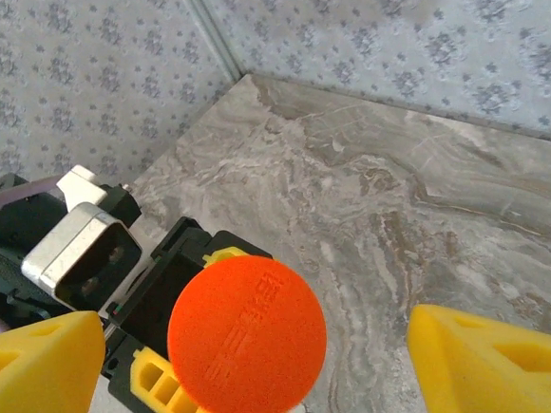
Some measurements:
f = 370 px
1. Is 4 centimeters more than the distance from the fingertips to the orange cap? (Y/N)
Y
